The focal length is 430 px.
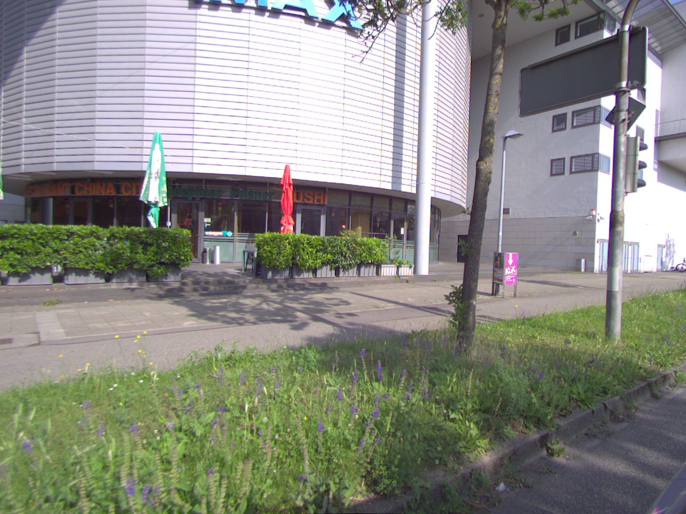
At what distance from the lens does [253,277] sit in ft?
41.7

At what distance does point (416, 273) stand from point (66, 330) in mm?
12660

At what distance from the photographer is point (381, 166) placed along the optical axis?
18.0m

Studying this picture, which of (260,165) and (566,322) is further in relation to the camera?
(260,165)

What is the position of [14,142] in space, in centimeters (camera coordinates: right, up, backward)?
(-1324, 445, -1758)

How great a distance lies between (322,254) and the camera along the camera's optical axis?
13.6 meters

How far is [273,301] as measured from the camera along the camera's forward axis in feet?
30.8

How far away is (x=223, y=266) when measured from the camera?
15865 mm

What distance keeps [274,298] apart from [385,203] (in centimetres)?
1226

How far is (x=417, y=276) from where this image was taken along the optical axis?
16266mm

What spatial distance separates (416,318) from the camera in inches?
318

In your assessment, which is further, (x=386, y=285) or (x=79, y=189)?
(x=79, y=189)

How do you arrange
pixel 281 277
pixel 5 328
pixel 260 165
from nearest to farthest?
pixel 5 328 < pixel 281 277 < pixel 260 165

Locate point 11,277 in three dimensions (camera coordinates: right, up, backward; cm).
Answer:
(-695, -42, -916)

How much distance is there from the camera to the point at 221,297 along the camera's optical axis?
32.8ft

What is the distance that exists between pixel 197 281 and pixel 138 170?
6853 mm

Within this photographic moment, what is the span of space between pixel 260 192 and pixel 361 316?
420 inches

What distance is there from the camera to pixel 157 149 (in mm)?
13262

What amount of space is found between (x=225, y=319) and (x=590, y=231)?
26376 mm

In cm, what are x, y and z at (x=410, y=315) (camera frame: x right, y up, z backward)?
(133, -111, -833)

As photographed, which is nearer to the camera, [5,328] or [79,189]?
[5,328]

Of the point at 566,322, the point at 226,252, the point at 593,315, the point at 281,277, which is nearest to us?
the point at 566,322

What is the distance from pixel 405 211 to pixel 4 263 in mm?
16155
